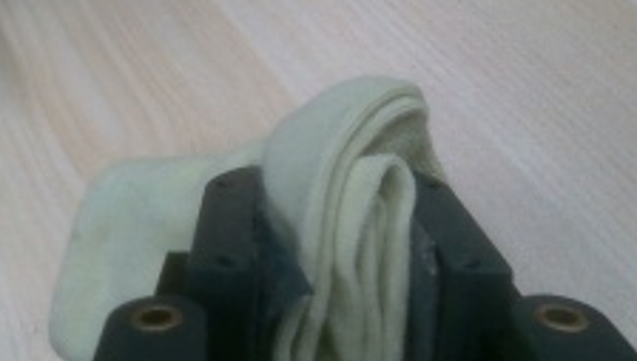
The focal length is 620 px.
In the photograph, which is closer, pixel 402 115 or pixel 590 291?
pixel 402 115

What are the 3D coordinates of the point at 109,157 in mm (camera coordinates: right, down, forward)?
(-59, -6, 170)

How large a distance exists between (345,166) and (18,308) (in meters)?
0.113

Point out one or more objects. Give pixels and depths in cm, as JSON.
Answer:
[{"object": "rolled sock", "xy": [345, 248], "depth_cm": 8.6}]

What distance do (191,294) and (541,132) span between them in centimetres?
10.7

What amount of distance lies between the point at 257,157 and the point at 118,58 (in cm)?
9.8

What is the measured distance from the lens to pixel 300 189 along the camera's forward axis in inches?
3.50

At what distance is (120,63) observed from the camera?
182mm

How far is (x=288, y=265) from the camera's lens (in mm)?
85

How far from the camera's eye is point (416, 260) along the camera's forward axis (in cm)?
8.5

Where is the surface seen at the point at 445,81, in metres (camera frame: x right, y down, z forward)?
(0.032, -0.025, 0.161)

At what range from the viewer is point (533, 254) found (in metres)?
0.141

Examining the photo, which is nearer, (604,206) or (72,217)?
(604,206)

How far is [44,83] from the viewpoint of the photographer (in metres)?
0.184

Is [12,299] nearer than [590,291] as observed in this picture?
No

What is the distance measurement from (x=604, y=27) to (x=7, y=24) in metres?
0.178

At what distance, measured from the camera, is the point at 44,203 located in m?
0.168

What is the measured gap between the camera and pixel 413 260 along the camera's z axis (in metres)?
0.086
